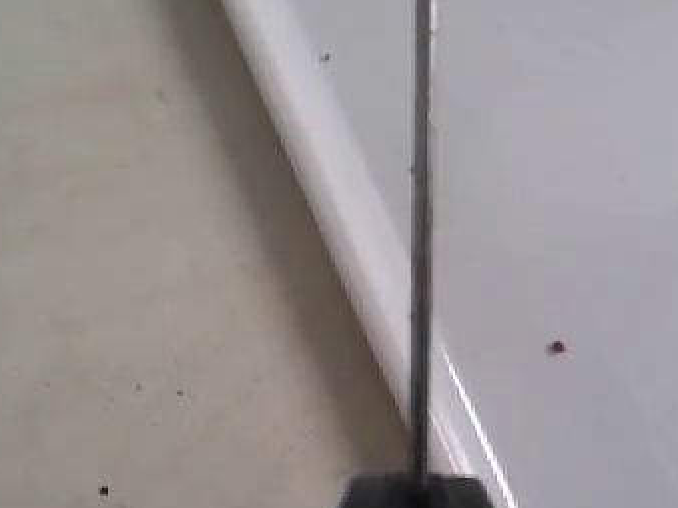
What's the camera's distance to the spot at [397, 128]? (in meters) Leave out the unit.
0.26
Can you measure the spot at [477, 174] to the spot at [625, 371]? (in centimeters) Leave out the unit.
6
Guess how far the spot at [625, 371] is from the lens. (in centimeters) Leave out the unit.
24
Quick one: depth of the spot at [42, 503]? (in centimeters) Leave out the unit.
22
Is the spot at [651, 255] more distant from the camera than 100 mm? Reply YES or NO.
YES
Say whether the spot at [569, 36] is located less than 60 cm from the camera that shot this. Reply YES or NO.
YES
